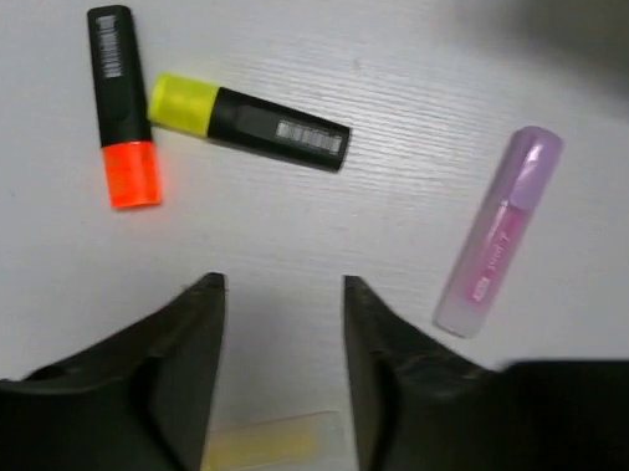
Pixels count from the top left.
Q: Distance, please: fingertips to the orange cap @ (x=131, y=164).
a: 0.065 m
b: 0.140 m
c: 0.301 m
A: b
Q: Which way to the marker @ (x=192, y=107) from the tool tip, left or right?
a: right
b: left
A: b
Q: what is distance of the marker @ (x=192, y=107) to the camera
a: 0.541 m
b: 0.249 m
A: b
